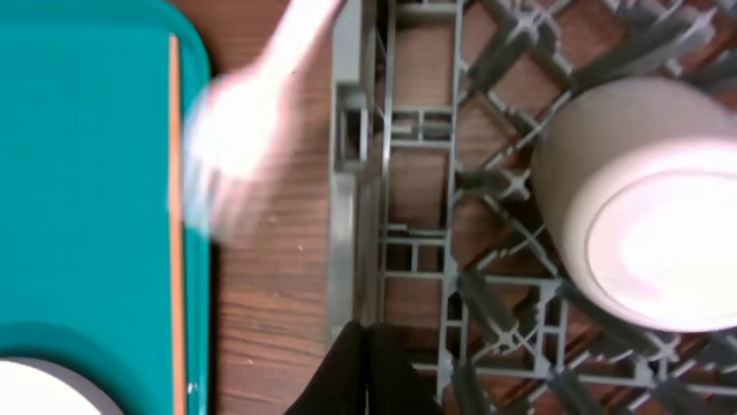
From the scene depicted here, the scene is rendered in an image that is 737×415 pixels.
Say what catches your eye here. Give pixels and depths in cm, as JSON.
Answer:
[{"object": "white cup", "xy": [645, 208], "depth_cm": 9.4}]

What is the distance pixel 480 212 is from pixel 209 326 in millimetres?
184

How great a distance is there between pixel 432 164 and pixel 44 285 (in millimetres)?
269

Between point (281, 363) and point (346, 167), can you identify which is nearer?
point (346, 167)

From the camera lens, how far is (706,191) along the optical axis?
0.091 m

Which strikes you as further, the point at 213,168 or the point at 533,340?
the point at 213,168

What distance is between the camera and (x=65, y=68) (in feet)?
0.776

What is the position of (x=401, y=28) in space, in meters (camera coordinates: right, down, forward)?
(0.020, -0.100, 0.209)

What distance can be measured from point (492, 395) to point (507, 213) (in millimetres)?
106

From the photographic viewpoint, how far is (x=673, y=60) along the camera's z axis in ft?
0.614

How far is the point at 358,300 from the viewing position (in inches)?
5.33

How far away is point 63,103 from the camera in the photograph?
238 millimetres

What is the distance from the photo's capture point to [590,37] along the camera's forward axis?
7.88 inches

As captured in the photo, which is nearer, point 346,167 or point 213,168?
point 346,167

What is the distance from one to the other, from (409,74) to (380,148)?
0.151 feet

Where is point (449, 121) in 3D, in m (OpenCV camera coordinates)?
(0.046, -0.045, 0.202)

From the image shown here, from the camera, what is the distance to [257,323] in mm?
236

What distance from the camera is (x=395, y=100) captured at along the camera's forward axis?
21.2 centimetres
